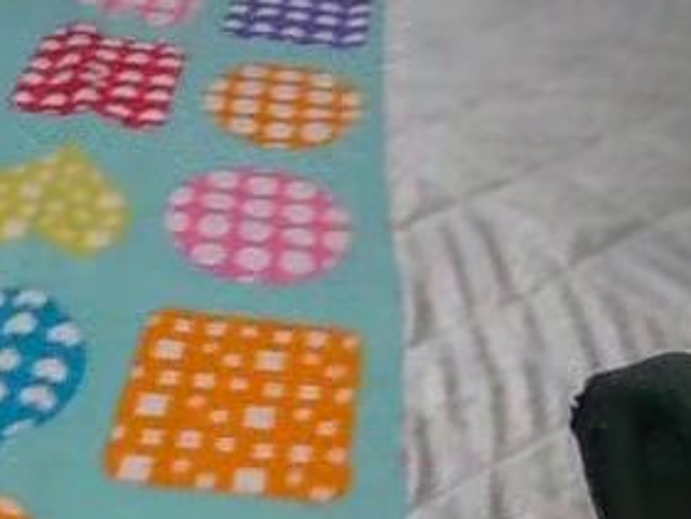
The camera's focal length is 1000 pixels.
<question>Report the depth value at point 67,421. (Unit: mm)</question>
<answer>538 millimetres</answer>
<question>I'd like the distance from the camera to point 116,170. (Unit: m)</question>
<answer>0.731 metres</answer>
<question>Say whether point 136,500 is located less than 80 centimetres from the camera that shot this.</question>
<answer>Yep</answer>
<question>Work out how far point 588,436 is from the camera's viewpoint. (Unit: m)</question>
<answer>0.107 metres</answer>
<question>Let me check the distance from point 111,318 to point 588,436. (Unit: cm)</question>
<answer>53.2 centimetres</answer>
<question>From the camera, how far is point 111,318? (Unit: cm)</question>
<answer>61.1 centimetres</answer>
